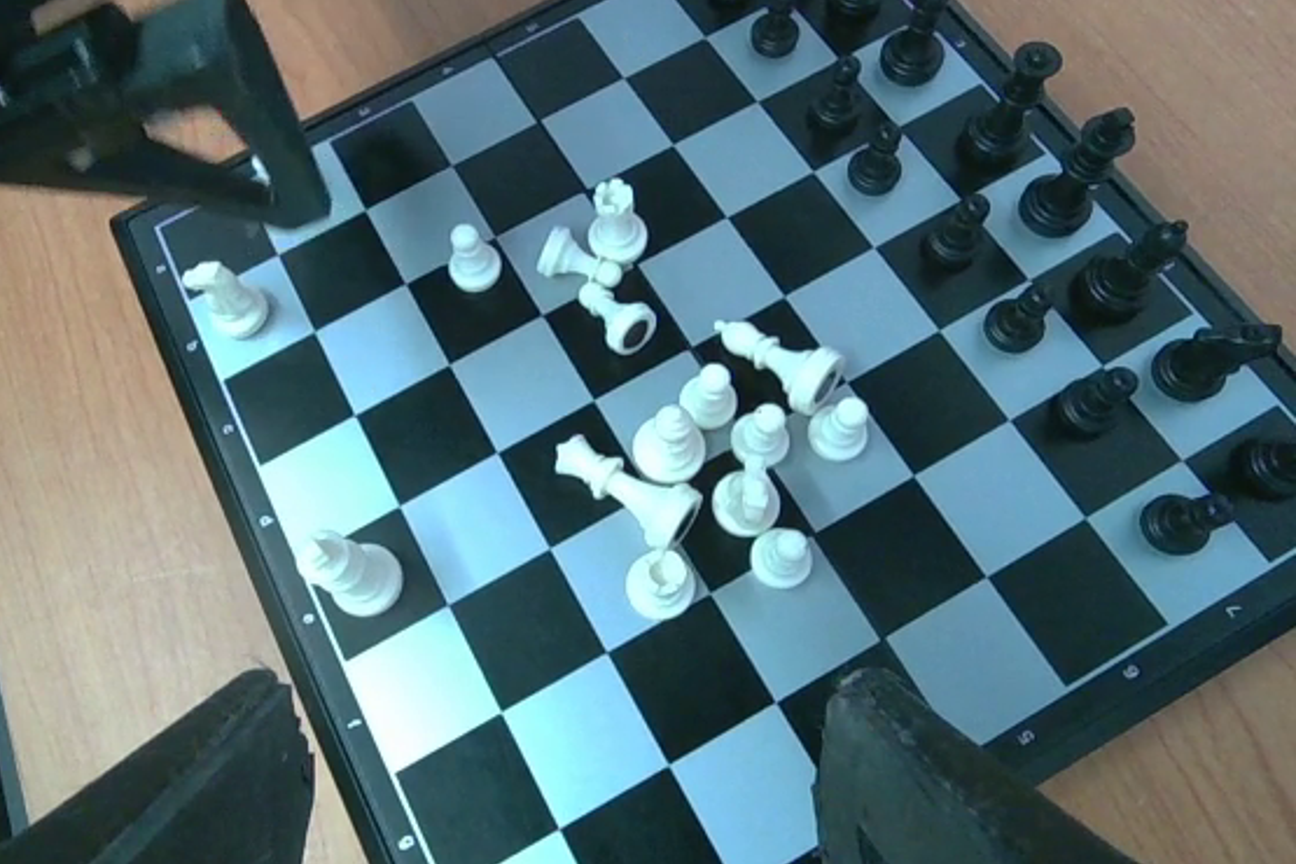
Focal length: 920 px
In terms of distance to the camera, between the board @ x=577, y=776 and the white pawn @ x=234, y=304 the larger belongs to the white pawn.
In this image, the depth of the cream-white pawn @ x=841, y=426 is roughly 23.8 centimeters.
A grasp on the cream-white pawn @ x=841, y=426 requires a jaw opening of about 1.5 centimeters.
